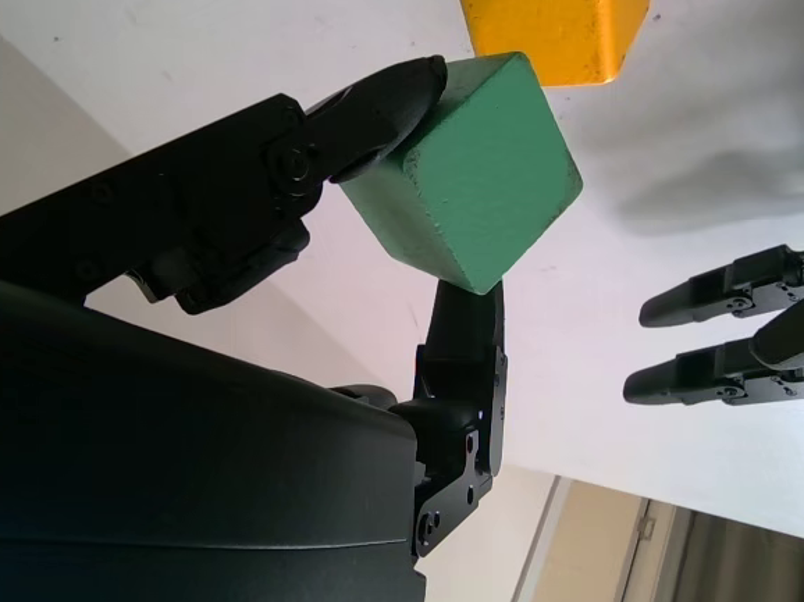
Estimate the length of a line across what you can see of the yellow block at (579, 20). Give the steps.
Actual size ≈ 5.8 cm
Edges: (465, 20), (643, 20)
Size in the image = 643 - 465 = 178 px
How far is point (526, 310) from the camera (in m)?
0.47
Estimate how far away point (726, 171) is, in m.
0.28
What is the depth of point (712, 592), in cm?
165.8
